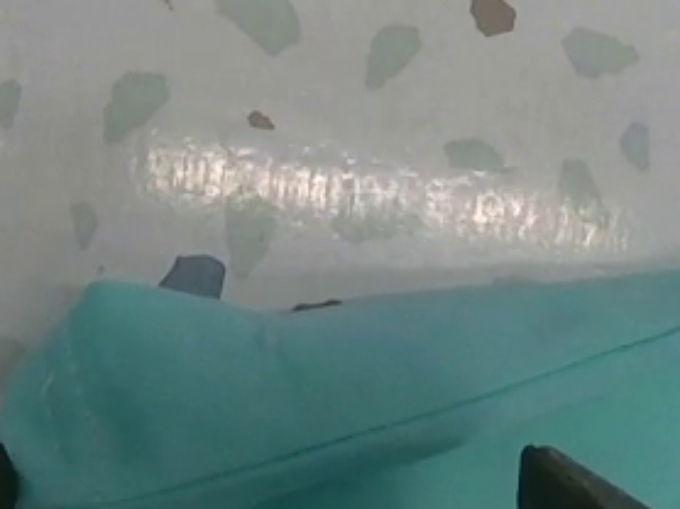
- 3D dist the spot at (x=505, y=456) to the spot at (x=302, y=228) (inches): 2.4
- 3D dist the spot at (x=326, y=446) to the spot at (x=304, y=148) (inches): 2.2
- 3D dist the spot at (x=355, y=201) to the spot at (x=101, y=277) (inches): 2.0
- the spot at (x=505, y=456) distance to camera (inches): 7.4
